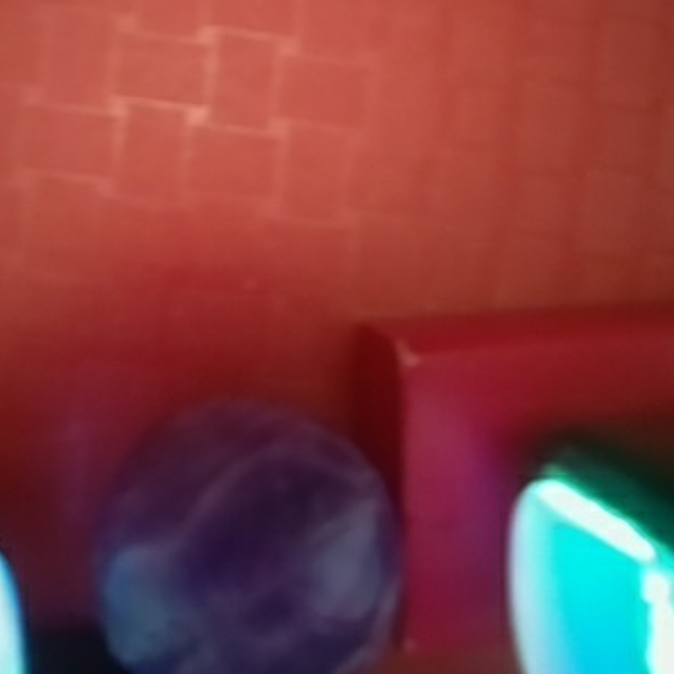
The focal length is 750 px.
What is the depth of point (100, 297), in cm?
7.5
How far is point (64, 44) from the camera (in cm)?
7.4
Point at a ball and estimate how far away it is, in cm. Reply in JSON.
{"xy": [247, 541], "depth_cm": 5.3}
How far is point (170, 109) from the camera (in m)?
0.075
